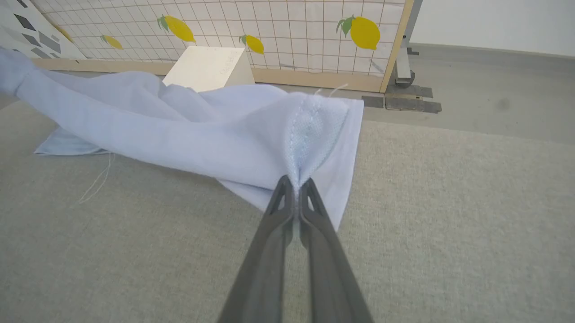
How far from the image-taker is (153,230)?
7.83 inches

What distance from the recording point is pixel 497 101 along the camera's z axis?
63.4cm

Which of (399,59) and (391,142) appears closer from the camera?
(391,142)

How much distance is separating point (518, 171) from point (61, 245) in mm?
444

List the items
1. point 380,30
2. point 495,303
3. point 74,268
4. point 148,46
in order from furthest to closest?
point 148,46
point 380,30
point 74,268
point 495,303

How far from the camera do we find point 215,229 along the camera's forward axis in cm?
19.4

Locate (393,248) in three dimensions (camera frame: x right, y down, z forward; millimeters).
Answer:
(84, 69, 173)

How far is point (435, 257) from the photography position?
167mm

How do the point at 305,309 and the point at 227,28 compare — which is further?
the point at 227,28

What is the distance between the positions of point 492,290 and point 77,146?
1.462 ft

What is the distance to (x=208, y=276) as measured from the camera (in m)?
0.17

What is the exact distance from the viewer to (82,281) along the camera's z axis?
7.12 inches

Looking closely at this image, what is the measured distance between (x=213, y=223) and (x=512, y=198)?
0.874 feet

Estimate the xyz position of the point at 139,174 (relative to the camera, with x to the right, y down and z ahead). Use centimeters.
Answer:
(-15.9, 1.4, 23.5)

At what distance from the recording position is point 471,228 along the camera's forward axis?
0.577ft

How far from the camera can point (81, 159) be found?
0.845ft

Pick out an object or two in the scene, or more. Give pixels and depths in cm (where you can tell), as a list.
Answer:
- garment (179, 135)
- white box (206, 67): 67.5 cm

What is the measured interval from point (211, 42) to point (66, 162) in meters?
0.60
